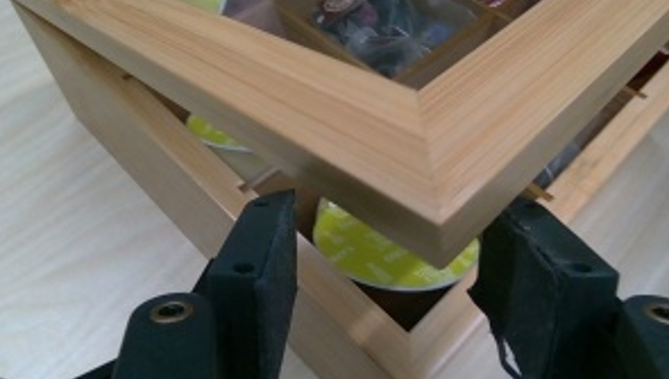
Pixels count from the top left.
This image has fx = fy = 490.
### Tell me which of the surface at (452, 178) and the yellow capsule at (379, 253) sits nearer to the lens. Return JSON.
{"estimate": "surface at (452, 178)"}

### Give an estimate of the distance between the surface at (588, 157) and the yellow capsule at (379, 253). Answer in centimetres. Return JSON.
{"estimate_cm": 8.3}

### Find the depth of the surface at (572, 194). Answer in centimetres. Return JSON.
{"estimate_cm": 16.0}

